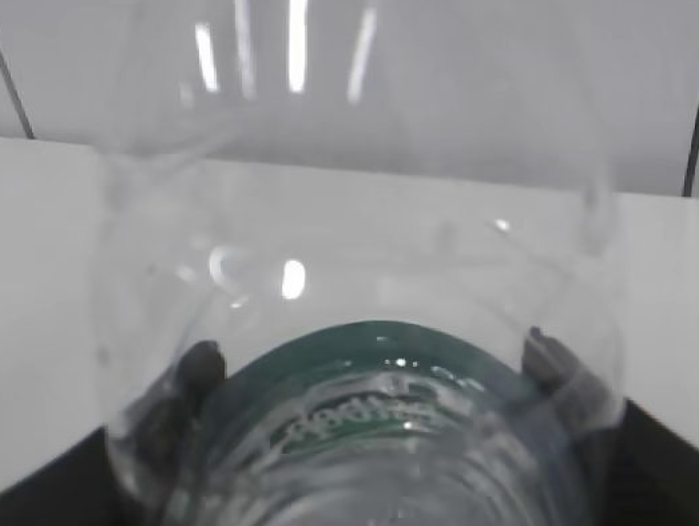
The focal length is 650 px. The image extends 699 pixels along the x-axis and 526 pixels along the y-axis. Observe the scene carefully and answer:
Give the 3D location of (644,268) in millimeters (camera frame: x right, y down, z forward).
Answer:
(118, 2, 259)

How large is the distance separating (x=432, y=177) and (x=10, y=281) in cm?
20.5

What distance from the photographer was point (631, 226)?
28.3 cm

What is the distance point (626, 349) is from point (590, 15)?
14.1 centimetres

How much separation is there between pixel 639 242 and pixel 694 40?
85 millimetres

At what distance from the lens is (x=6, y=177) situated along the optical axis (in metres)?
0.403

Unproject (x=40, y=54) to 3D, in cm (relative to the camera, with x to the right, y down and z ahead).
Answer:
(-18.0, -12.2, 39.0)

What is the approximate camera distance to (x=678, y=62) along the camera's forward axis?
0.875 feet

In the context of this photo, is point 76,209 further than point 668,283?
Yes

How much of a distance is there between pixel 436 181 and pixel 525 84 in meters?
0.064

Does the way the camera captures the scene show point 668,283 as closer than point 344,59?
Yes

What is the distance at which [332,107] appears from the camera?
33.1cm

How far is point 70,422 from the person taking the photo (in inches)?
9.33

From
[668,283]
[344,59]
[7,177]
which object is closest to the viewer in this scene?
[668,283]

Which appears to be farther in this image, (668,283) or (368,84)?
(368,84)

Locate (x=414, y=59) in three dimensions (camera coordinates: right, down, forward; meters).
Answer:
(0.031, -0.096, 0.306)

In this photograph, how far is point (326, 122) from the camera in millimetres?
335

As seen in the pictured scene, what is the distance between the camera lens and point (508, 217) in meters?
0.304

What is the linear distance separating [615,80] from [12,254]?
29.6 centimetres

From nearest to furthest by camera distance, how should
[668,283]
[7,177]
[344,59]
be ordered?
[668,283] → [344,59] → [7,177]

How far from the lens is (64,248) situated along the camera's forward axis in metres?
0.330

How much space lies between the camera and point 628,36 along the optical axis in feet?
0.881

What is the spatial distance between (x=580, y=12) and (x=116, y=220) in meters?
0.242
